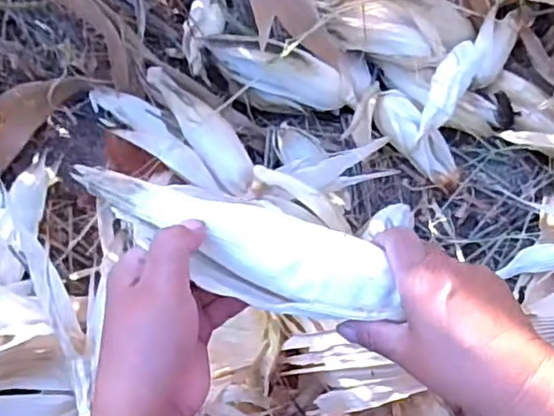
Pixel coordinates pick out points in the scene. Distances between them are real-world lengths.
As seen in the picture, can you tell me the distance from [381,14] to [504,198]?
0.29m

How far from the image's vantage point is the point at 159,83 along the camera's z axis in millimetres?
808

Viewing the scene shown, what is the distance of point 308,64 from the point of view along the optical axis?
79.3cm

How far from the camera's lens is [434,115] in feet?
2.45

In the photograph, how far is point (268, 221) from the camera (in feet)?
1.21

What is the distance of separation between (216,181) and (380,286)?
0.45 m

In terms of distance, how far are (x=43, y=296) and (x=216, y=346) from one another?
0.18m

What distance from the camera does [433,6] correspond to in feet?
2.75

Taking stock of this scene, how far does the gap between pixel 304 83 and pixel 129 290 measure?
0.53 metres

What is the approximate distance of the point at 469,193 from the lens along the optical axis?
78.0 cm

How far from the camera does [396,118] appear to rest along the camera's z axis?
79.6cm

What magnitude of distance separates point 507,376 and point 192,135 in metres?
0.56

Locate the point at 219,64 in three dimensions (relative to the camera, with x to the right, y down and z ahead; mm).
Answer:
(-66, -181, 816)

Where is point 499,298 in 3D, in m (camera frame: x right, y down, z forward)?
(0.128, 0.052, 0.324)

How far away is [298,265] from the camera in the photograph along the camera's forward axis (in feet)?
1.16

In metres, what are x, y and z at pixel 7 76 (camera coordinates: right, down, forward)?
(-0.379, -0.184, 0.973)

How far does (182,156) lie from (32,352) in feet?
0.92

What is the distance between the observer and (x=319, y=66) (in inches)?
31.10
